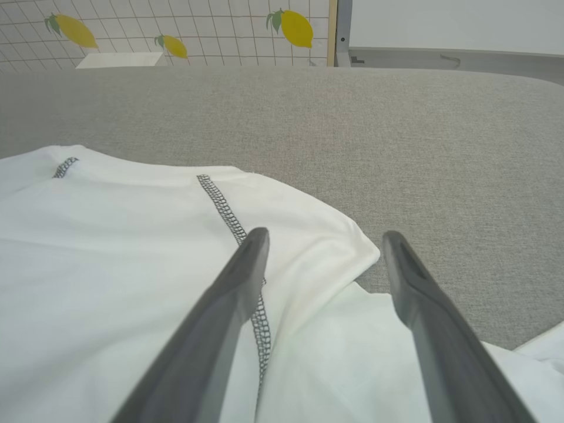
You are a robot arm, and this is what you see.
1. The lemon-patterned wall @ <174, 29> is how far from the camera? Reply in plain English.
The lemon-patterned wall @ <174, 29> appears at a camera distance of 75.9 cm.
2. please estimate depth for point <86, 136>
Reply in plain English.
Point <86, 136> sits 26.7 cm from the camera.
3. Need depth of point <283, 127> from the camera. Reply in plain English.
In this image, the depth of point <283, 127> is roughly 25.9 cm.
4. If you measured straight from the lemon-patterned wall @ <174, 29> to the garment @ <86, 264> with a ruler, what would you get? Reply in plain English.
The straight-line distance between the lemon-patterned wall @ <174, 29> and the garment @ <86, 264> is 77.8 cm.
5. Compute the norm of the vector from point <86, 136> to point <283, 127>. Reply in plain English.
The distance from point <86, 136> to point <283, 127> is 17.2 cm.
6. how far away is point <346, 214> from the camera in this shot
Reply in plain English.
The range from the camera to point <346, 214> is 19.9 cm.
